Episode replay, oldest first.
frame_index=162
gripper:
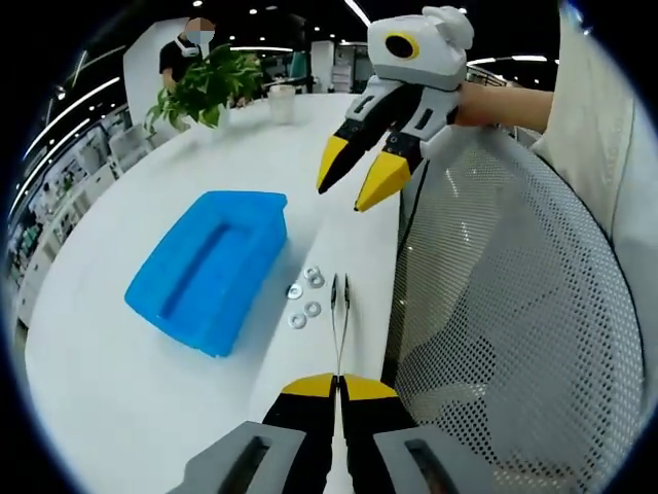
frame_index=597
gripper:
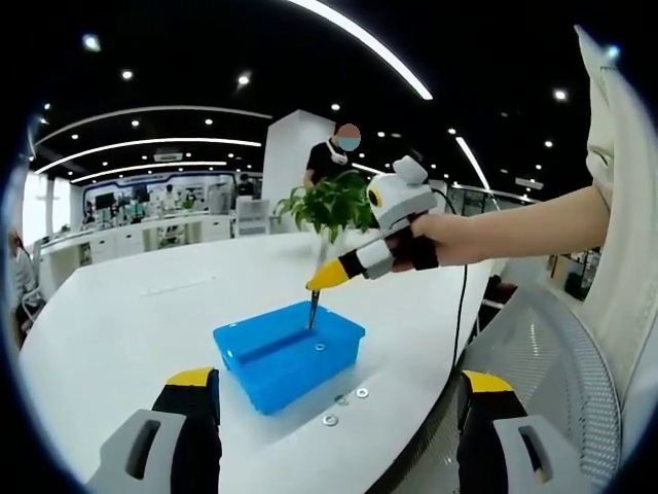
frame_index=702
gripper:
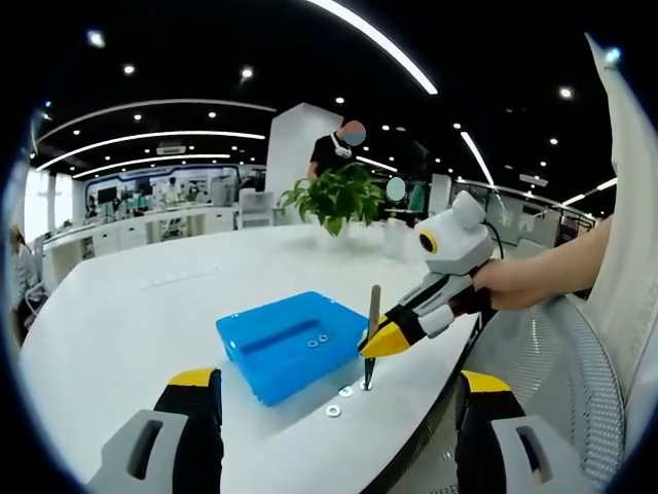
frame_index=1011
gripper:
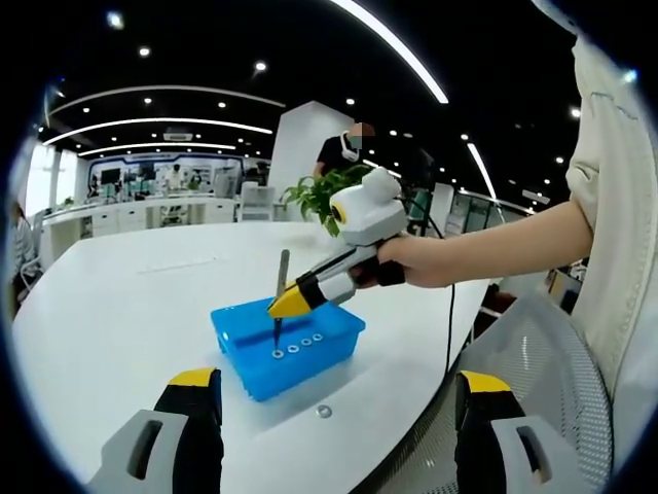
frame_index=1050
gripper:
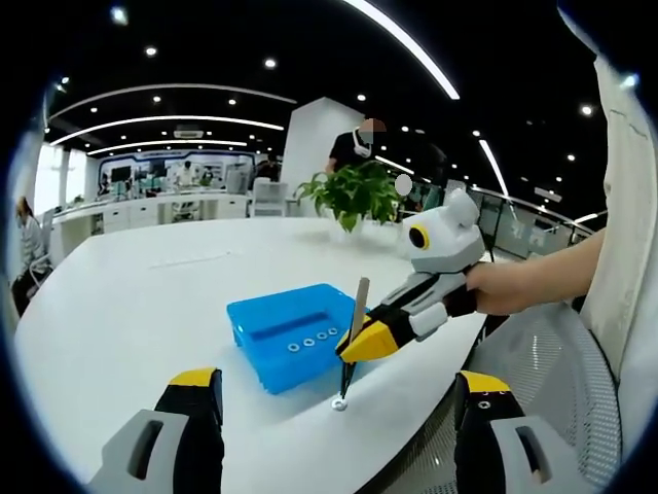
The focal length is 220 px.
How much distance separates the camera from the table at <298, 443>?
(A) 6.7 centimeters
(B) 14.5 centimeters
(B)
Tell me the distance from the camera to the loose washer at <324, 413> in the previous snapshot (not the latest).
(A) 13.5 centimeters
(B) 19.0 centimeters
(B)
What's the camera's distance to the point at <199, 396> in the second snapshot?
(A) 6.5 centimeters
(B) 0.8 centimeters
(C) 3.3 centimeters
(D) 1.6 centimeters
(A)
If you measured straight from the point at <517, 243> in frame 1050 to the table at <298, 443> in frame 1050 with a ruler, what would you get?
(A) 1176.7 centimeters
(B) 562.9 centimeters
(B)
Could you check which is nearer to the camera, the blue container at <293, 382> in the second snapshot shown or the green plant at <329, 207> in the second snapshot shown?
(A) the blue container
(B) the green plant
(A)
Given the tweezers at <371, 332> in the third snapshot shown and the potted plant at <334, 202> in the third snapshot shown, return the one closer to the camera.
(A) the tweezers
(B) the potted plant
(A)
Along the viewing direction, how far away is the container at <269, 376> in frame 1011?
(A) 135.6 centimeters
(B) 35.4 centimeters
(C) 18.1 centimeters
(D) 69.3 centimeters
(C)
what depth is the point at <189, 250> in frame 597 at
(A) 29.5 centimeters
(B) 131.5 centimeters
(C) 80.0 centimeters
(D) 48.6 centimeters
(C)
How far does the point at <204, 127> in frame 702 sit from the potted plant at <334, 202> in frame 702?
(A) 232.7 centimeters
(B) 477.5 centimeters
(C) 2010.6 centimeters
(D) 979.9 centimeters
(B)
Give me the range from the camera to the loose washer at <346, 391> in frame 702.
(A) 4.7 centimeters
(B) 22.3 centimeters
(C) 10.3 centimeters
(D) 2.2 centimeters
(B)
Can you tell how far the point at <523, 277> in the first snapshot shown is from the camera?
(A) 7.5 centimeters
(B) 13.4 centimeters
(B)
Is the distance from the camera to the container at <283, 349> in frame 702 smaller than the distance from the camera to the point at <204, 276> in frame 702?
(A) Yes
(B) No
(A)
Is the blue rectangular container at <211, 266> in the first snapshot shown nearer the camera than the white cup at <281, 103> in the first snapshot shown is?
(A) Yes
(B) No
(A)
